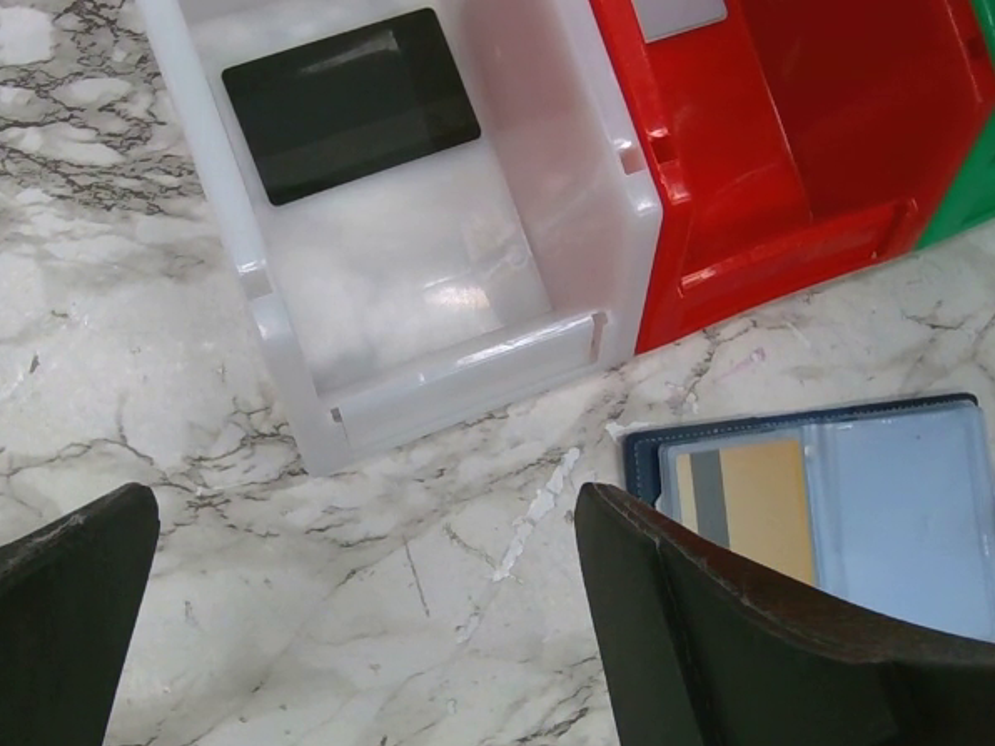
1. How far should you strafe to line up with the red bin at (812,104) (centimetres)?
16.5 cm right
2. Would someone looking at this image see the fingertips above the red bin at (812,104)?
no
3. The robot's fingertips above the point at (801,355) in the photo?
no
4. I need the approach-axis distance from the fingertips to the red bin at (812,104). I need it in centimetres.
18.4 cm
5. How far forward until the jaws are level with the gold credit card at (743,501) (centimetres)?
7.0 cm
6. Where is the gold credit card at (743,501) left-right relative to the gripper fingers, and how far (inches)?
5.5 in right
